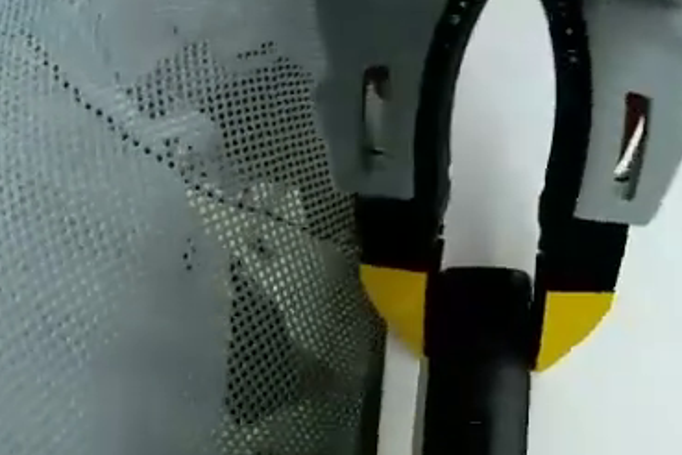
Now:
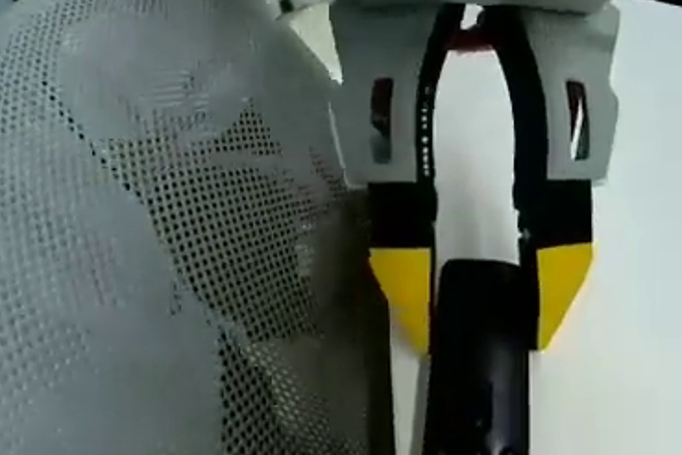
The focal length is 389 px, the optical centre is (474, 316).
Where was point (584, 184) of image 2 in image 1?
[621, 227]
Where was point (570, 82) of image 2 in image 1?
[632, 94]
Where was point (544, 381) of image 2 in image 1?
[545, 401]
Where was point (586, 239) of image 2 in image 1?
[608, 287]
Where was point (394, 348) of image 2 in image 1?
[390, 347]
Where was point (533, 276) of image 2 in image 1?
[539, 311]
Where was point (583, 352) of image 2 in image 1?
[589, 379]
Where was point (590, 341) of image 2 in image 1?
[600, 368]
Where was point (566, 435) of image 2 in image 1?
out of view
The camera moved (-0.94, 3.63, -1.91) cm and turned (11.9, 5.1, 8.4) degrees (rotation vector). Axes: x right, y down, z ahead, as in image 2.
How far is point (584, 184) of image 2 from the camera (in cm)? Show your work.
In image 1: (621, 227)
Lens distortion: too large to triangulate
Depth by eye ≈ 12.3 cm
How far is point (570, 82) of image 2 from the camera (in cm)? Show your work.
In image 1: (632, 94)
Lens distortion: too large to triangulate
Depth by eye ≈ 10.4 cm
